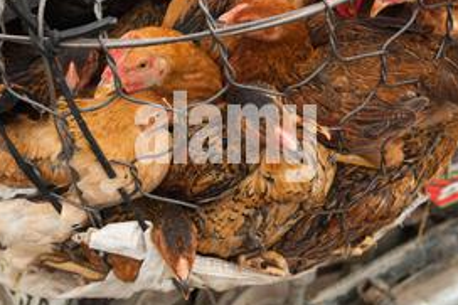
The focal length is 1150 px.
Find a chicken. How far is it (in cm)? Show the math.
Position in the image: (241, 201)
Opposite edges: (128, 267), (324, 147)
Size in the image = sqrt((324 - 128)**2 + (267 - 147)**2) = 230 px
True size ~ 26.5 cm
Distance from the camera = focal length * true size / size in the image = 1150 * 26.5 / 230 = 132.5 cm
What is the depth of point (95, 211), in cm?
125.0
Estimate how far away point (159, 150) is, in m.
1.237
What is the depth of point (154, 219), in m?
1.288
